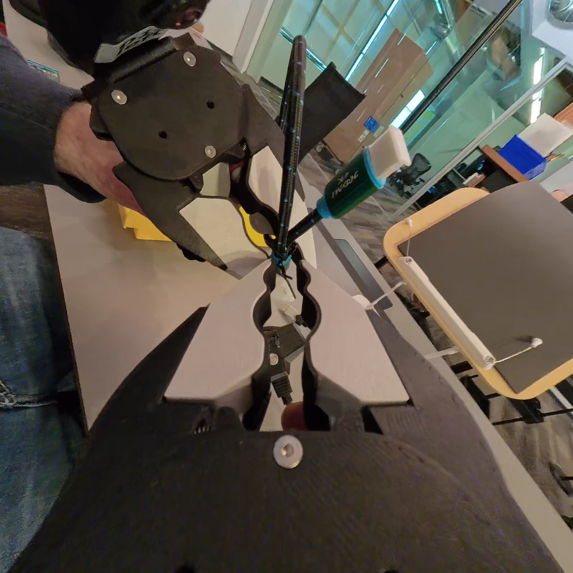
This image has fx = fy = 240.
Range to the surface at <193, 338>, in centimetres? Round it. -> approx. 8 cm
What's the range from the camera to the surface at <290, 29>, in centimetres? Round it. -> approx. 420 cm
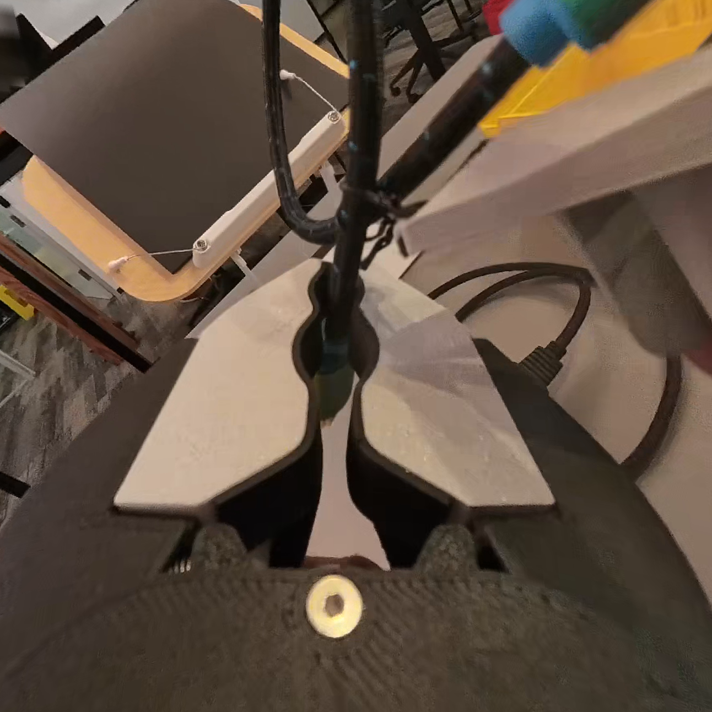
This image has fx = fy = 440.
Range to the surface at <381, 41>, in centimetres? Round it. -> approx. 7 cm
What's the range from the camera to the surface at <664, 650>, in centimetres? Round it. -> approx. 6 cm
